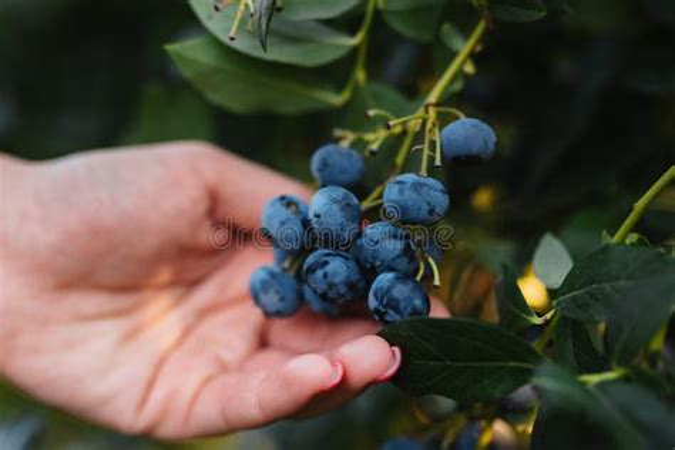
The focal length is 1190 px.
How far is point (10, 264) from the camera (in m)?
0.394
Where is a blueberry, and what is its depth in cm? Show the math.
Position in the image: (386, 249)
Edges: (356, 241), (416, 258)
Apparent size = √((416 - 356)² + (258 - 241)²) = 62 px
Actual size ≈ 1.5 cm
Depth = focal length · actual size / apparent size = 1190 · 1.5 / 62 = 28.8 cm
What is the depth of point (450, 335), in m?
0.269
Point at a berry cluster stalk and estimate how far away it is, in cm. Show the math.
Position in the image: (427, 116)
Edges: (369, 207), (484, 19)
Apparent size = √((484 - 369)² + (207 - 19)²) = 220 px
Actual size ≈ 5.8 cm
Depth = focal length · actual size / apparent size = 1190 · 5.8 / 220 = 31.4 cm
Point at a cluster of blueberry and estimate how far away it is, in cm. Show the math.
Position in the image: (355, 247)
Edges: (261, 306), (494, 135)
Apparent size = √((494 - 261)² + (306 - 135)²) = 289 px
Actual size ≈ 7.2 cm
Depth = focal length · actual size / apparent size = 1190 · 7.2 / 289 = 29.6 cm
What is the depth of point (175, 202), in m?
0.384
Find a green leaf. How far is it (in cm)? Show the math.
Position in the image: (249, 80)
Edges: (167, 50), (341, 104)
Apparent size = √((341 - 167)² + (104 - 50)²) = 182 px
Actual size ≈ 5.4 cm
Depth = focal length · actual size / apparent size = 1190 · 5.4 / 182 = 35.3 cm
